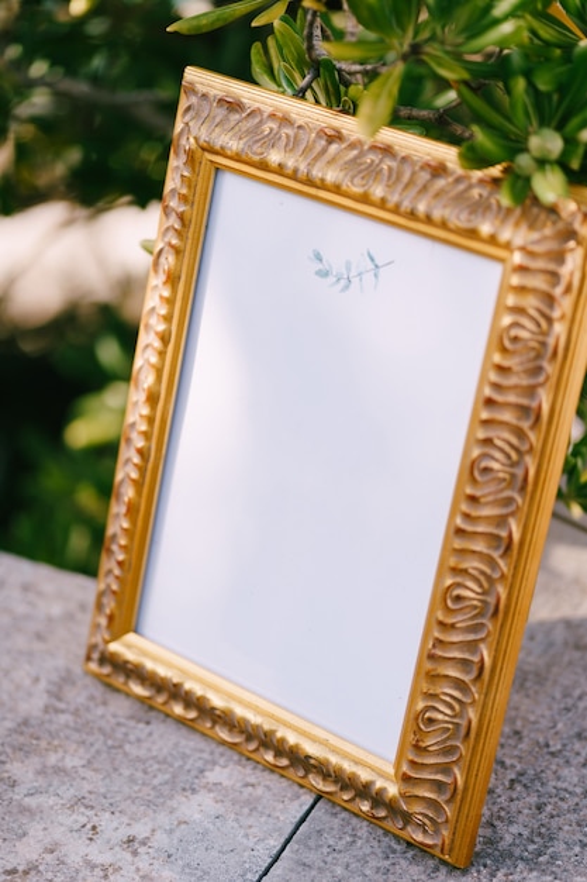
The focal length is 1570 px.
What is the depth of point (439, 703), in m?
0.696
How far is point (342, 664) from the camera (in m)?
0.734
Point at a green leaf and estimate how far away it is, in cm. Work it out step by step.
Location: (380, 100)
Endpoints: (362, 134), (399, 62)
Apparent span = √((399 − 362)² + (134 − 62)²) = 81 px
True span ≈ 3.3 cm
Depth = focal length × true span ÷ apparent span = 1570 × 3.3 ÷ 81 = 64.0 cm
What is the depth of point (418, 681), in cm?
70.4
